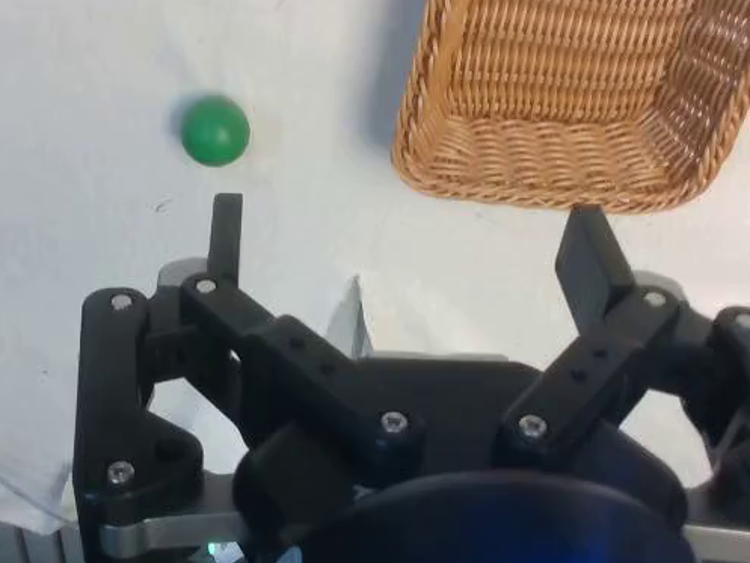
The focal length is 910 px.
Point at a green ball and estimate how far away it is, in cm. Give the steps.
Pixel: (215, 132)
Edges: (197, 97), (230, 162)
Apparent size = sqrt((230 - 197)**2 + (162 - 97)**2) = 73 px
Physical size ~ 4.6 cm
Distance = focal length * physical size / apparent size = 910 * 4.6 / 73 = 57.3 cm
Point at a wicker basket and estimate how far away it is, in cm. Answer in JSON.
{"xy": [577, 88], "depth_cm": 56.7}
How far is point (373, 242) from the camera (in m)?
0.67
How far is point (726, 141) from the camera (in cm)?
53.3
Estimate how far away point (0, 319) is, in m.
0.74
